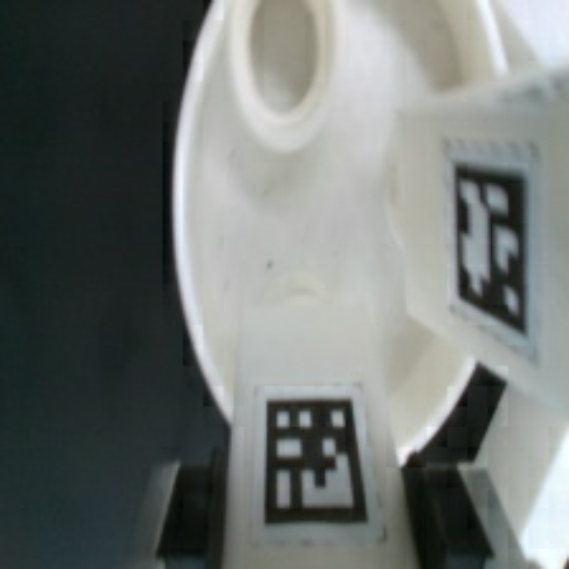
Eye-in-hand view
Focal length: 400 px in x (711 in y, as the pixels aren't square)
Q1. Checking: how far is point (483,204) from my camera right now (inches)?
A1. 3.7 inches

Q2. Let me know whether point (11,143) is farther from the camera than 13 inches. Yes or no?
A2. no

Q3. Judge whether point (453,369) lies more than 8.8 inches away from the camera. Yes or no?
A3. no

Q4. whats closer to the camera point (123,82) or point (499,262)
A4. point (499,262)

